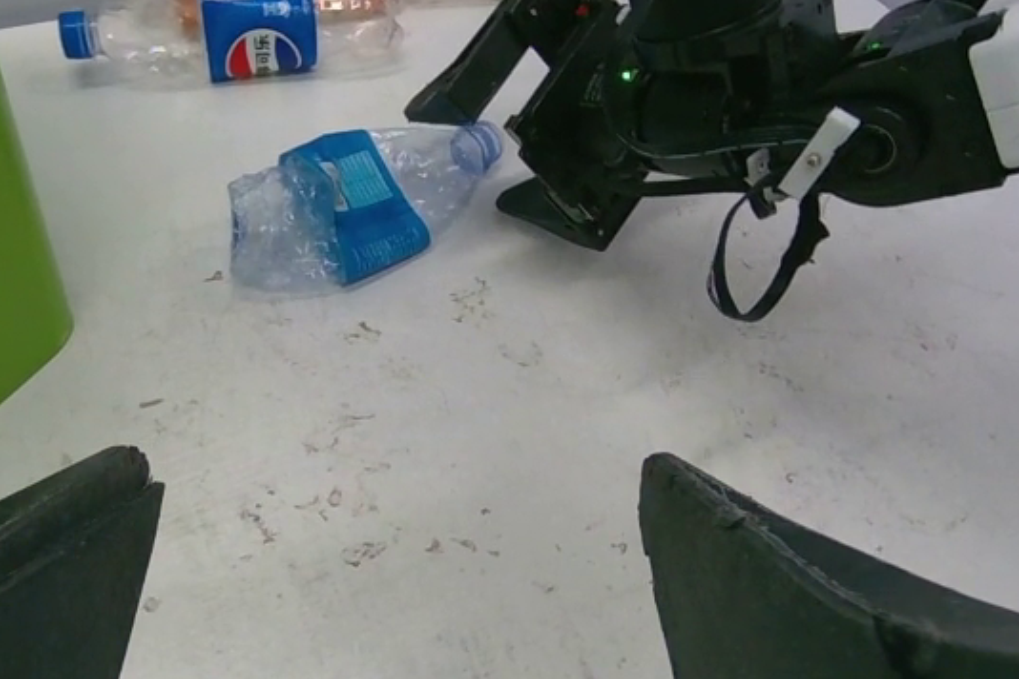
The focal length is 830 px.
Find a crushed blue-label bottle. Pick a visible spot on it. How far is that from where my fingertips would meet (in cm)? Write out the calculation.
Where the fingertips would meet: pixel (392, 466), depth ≈ 14.9 cm
Crushed blue-label bottle: pixel (260, 14), depth ≈ 55.4 cm
Ahead = object depth − fingertip depth = 55.4 − 14.9 = 40.5 cm
Right of the fingertips ≈ -10.3 cm
Down from the fingertips ≈ -25.9 cm
Distance = √(ahead² + right² + down²) = √(40.5² + (-10.3)² + (-25.9)²) = 49.2 cm
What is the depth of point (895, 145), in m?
0.304
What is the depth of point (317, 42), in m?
0.577
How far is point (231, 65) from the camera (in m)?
0.574
